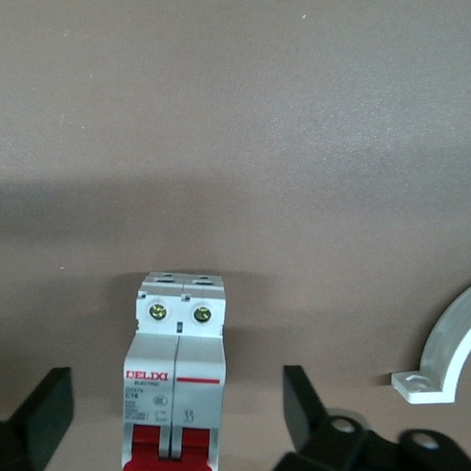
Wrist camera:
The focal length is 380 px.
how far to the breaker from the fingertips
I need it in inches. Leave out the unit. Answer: 1.3
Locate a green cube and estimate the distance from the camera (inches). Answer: not in this picture
